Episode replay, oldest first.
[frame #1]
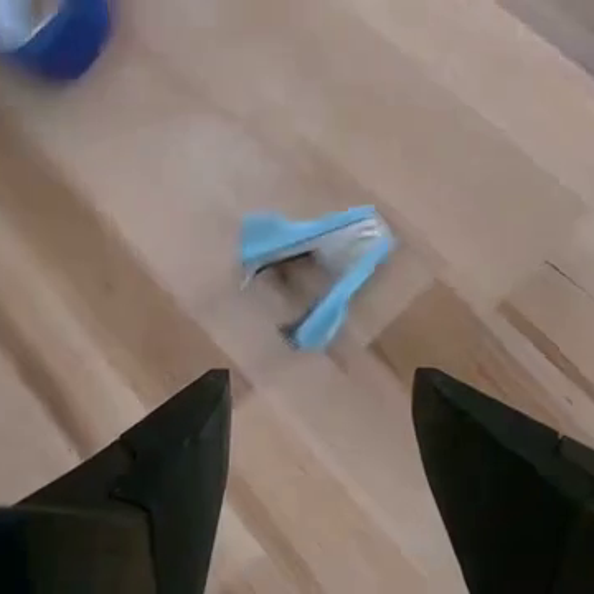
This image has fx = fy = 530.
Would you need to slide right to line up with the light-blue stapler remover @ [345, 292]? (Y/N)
Y.
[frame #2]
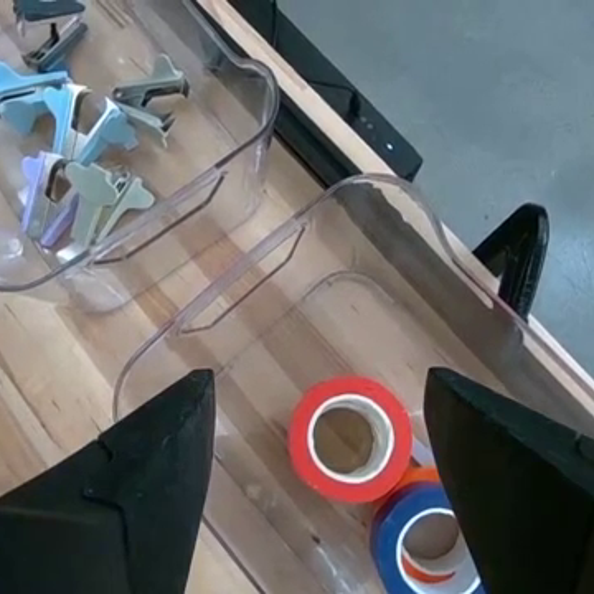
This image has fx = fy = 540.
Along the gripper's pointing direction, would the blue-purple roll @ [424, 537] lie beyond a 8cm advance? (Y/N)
Y.
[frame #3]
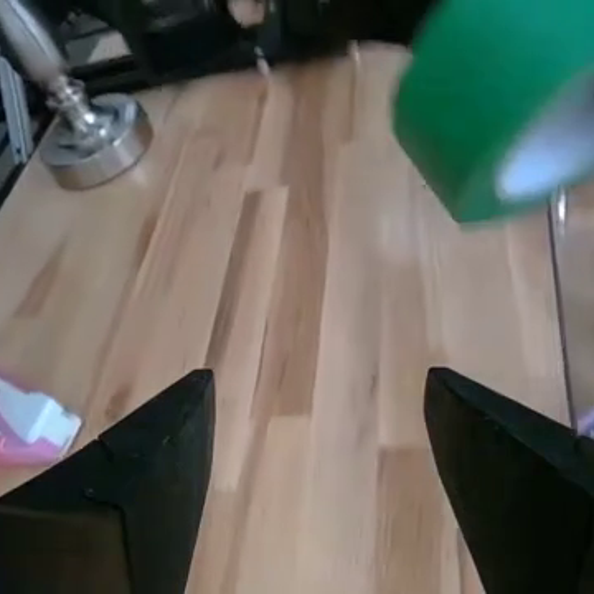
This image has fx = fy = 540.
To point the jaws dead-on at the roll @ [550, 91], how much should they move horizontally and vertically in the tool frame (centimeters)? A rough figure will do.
Adjust 3cm to the right and 6cm up.
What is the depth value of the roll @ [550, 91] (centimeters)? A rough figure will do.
Roughly 8cm.
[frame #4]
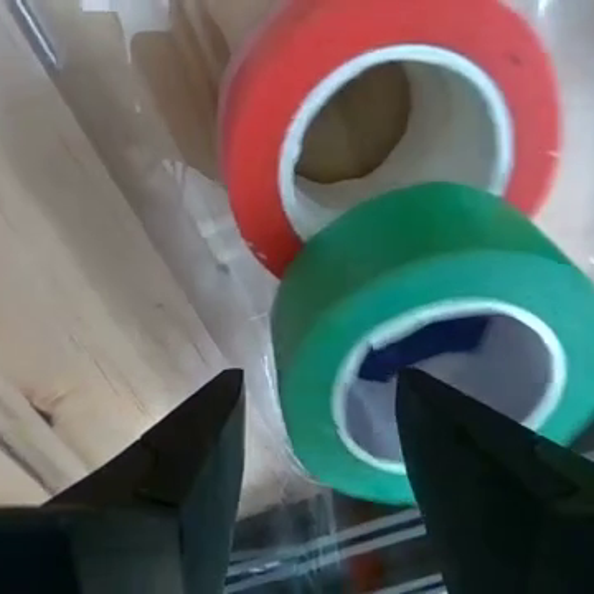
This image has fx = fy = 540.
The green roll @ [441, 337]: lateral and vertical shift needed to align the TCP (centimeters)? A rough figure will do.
Move 2cm to the right and 1cm up.
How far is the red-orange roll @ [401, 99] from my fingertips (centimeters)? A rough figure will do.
Looks like 8cm.
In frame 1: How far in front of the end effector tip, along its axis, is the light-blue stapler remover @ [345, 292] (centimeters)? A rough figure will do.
9cm more.
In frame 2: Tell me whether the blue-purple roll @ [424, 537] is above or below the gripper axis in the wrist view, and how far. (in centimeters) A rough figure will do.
You need 16cm down.
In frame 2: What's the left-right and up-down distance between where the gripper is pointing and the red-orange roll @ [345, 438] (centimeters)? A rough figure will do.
Approximately 3cm to the right and 13cm down.
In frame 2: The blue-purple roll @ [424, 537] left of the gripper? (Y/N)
N.
